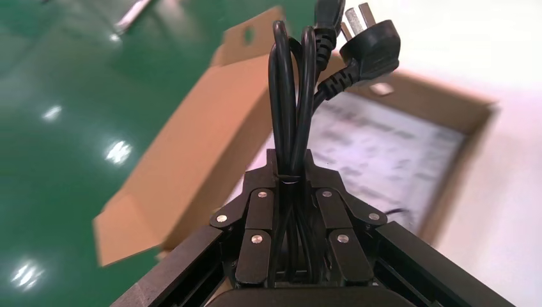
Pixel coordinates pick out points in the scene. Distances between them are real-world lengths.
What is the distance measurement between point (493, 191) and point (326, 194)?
8.68 inches

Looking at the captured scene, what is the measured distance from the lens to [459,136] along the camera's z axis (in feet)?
0.943

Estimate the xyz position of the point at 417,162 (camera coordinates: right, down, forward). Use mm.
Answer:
(149, 5, 283)

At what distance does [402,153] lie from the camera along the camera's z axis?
289 millimetres

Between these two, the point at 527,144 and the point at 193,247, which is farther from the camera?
the point at 527,144

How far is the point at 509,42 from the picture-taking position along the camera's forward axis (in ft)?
0.989

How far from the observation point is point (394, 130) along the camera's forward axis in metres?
0.302

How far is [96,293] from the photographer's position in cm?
39.2

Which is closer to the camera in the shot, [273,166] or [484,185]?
[273,166]

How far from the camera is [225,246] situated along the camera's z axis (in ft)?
0.339

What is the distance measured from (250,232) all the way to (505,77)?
1.097ft

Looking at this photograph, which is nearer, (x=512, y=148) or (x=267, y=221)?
(x=267, y=221)

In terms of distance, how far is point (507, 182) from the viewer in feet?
0.822

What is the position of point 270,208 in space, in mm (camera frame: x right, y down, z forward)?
(0, 20, 110)

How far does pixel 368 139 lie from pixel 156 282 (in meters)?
0.269

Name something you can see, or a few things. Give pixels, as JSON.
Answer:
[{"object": "cord", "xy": [291, 109]}]

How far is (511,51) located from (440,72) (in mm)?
73

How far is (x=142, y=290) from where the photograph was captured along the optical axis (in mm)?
77
